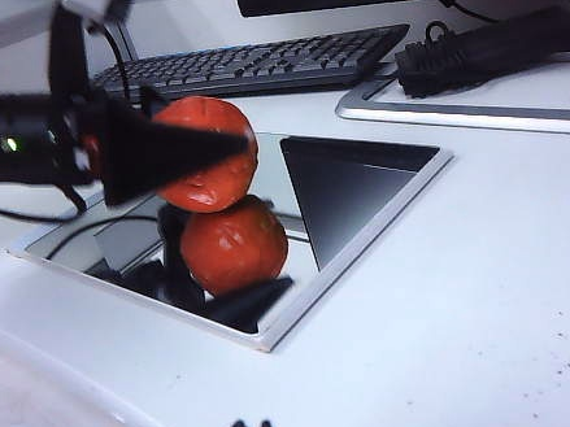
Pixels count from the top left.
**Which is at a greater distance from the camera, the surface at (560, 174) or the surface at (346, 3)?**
The surface at (346, 3).

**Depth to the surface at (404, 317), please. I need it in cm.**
27.4 cm.

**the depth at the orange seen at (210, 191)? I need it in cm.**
36.2 cm.

